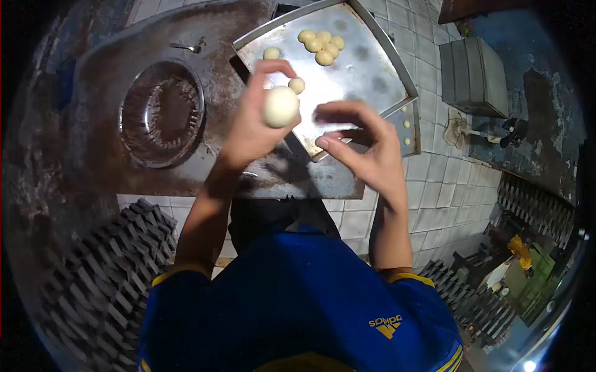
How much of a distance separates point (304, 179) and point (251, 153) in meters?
0.455

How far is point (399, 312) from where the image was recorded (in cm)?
19.7

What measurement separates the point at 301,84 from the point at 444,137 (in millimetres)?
1811

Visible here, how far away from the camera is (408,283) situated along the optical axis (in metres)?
0.261

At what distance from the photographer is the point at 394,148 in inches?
8.20

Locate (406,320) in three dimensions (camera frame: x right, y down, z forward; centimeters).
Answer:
(14.7, 17.7, 18.4)

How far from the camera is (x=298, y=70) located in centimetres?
51.9

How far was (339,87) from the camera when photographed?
0.553 meters

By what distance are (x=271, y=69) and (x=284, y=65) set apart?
16 mm

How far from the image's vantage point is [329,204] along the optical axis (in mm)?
1582

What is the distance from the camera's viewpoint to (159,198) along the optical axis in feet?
4.496

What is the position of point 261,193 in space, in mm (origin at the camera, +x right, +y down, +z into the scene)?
(-129, 15, 680)

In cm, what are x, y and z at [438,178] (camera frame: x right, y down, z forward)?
(148.9, -11.1, 164.5)

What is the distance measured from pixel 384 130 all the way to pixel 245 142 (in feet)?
0.550

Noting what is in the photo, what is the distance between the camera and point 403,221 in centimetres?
27.8

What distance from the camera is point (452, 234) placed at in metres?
1.970
